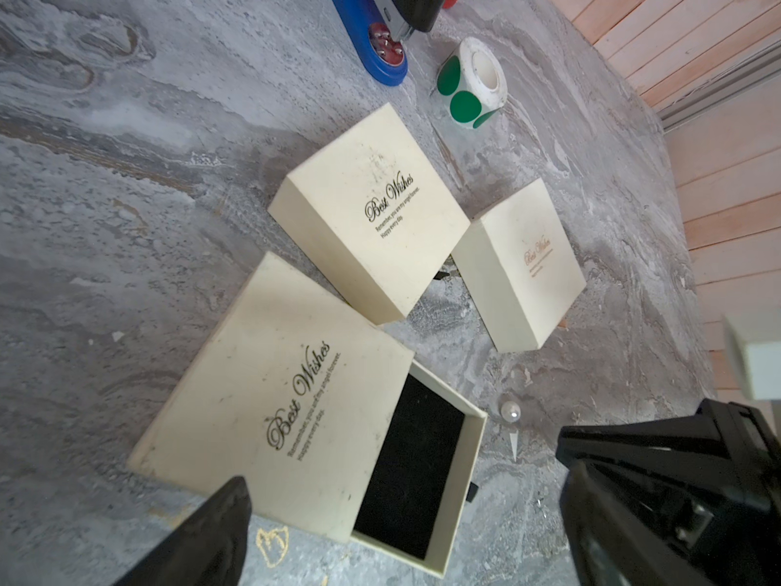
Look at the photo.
[INFO] breadth of the small box at 366,208: 3.3 in
